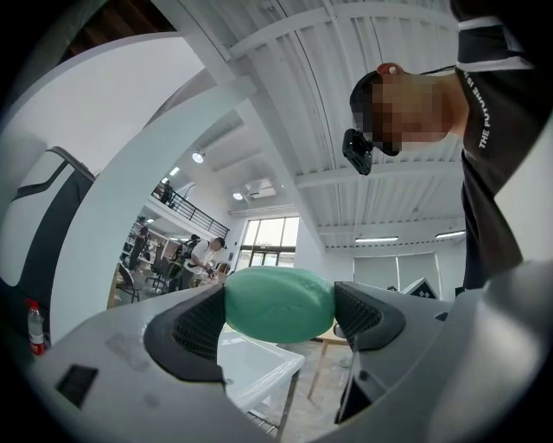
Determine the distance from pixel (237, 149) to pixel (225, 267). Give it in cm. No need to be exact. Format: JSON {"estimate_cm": 525}
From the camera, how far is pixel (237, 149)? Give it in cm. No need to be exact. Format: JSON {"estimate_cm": 492}
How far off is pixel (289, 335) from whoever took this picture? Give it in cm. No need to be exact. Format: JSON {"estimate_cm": 7}
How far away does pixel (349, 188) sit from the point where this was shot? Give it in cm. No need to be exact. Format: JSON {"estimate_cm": 210}
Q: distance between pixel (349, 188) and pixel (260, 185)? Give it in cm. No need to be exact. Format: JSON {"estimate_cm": 415}
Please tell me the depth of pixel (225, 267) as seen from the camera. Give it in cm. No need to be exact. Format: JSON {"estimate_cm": 561}
